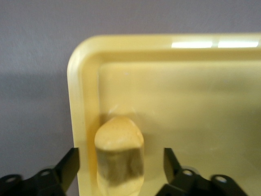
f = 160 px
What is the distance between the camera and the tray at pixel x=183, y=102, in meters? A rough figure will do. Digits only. 0.19
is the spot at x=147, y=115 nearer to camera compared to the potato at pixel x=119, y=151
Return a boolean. false
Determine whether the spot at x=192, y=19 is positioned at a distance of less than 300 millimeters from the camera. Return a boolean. true
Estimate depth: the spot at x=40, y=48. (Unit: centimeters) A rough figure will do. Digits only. 18
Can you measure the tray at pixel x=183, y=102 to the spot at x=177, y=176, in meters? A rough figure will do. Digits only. 0.10
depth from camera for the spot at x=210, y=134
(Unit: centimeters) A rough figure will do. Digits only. 20
